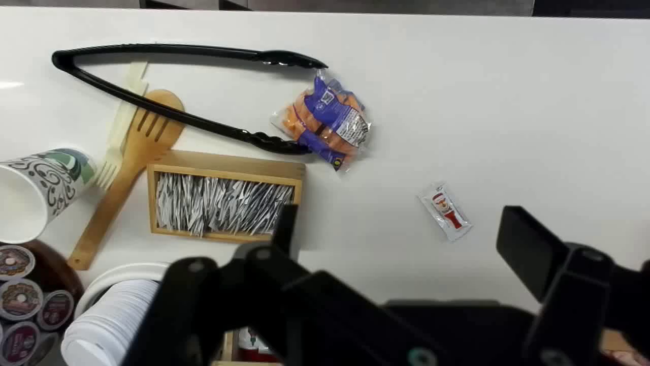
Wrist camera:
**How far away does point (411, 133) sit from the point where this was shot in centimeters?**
approx. 46.9 cm

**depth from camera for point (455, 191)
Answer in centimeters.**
approx. 49.9 cm

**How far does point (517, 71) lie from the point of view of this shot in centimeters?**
approx. 44.1 cm

